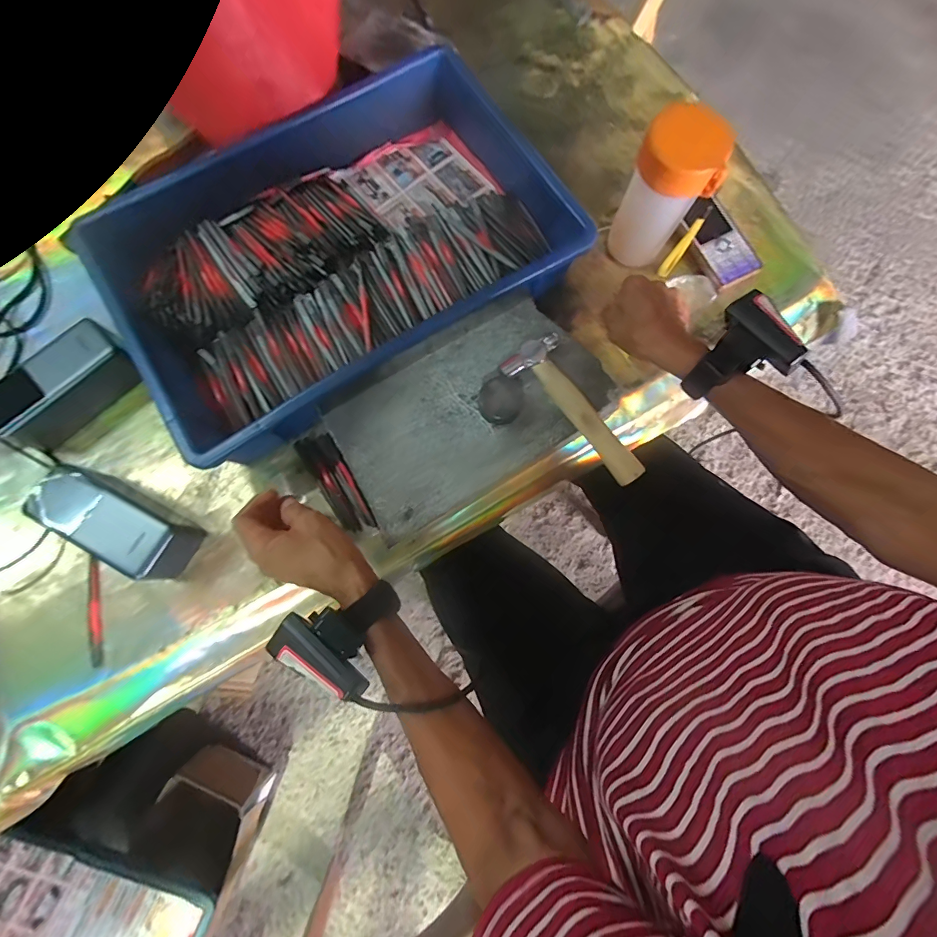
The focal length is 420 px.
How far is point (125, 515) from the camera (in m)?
0.355
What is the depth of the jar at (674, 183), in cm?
39.8
